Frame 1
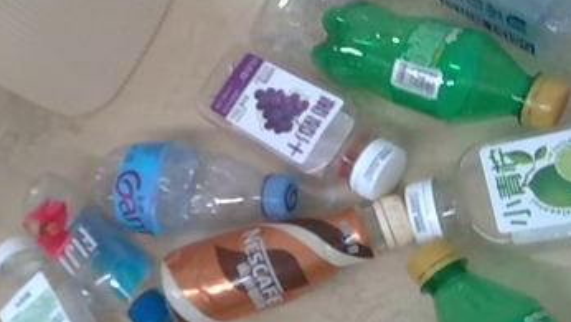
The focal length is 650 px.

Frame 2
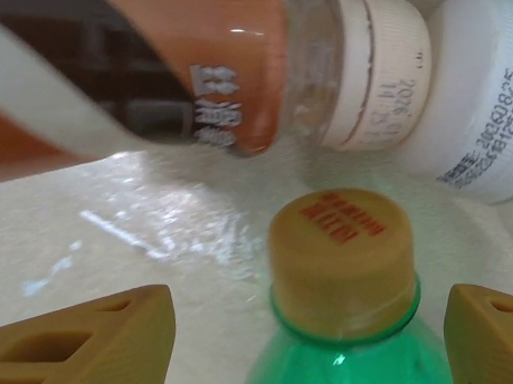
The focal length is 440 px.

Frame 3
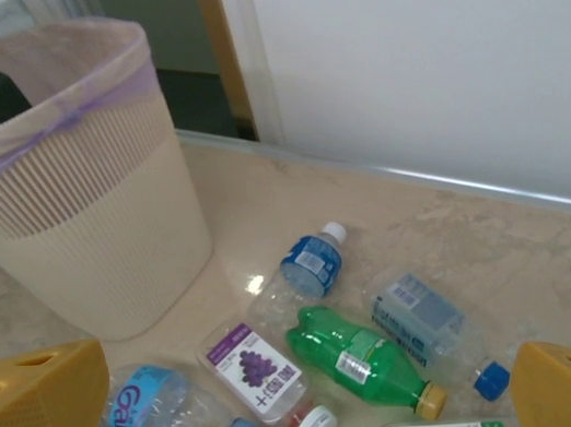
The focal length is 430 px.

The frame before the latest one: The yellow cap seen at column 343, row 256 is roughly 2.7cm across.
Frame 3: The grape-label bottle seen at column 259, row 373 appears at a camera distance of 41.9cm.
